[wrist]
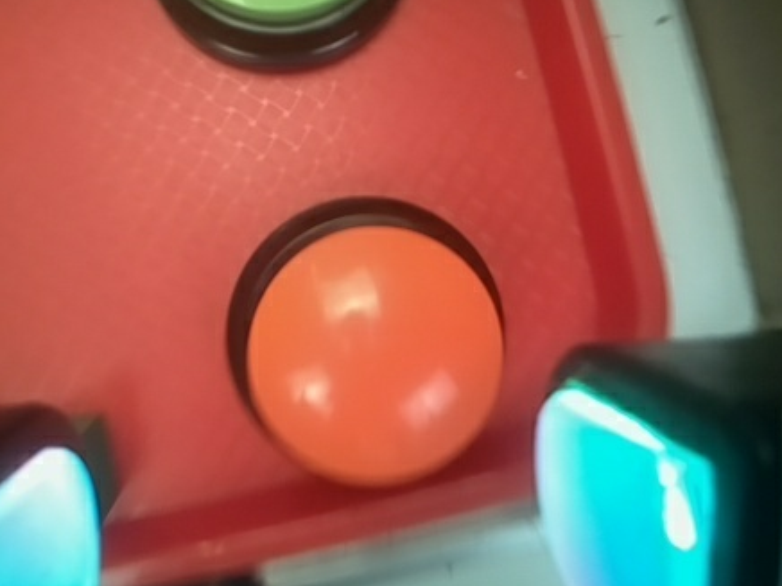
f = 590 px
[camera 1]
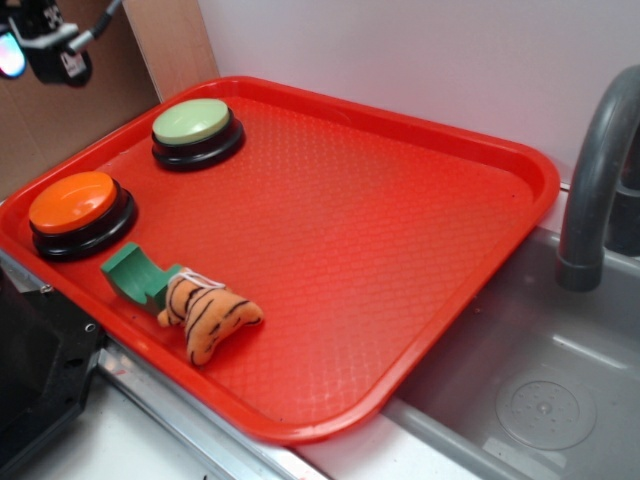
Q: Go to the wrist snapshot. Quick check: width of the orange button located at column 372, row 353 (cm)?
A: 7.1 cm
